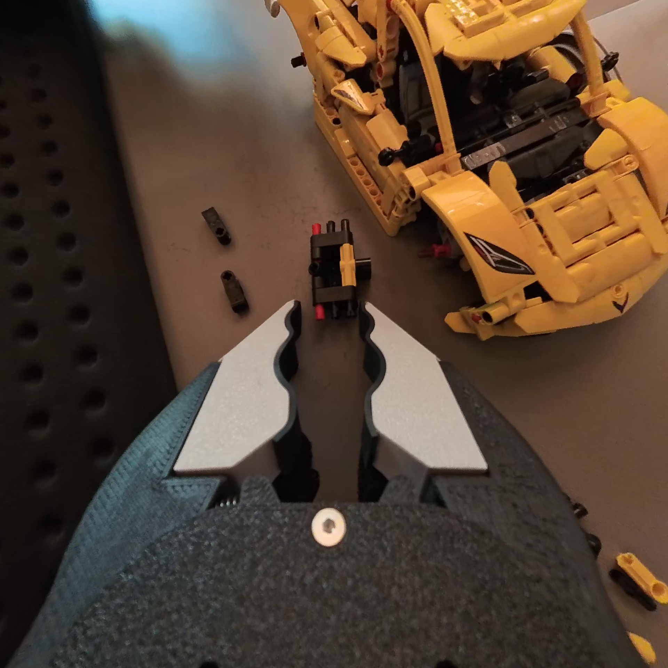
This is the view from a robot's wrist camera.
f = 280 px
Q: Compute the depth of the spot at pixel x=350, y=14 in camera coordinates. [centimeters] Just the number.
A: 14.7
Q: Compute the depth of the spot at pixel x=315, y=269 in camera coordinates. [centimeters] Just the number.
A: 15.1
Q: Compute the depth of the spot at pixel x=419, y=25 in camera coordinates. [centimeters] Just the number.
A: 11.3
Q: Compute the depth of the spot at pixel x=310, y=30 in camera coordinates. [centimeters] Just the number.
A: 15.0
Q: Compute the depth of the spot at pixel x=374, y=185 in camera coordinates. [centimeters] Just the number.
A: 16.6
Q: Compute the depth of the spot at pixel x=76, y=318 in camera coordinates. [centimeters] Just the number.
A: 13.5
